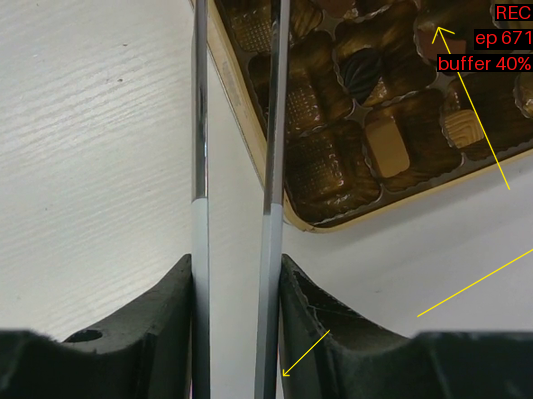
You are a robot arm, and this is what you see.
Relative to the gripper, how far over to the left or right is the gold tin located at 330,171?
right 0.054m

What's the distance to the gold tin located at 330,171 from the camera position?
approx. 0.229m

